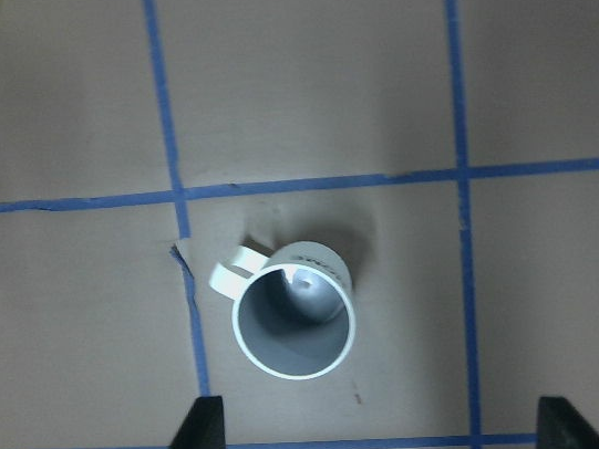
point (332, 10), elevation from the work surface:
0 centimeters
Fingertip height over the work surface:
27 centimeters
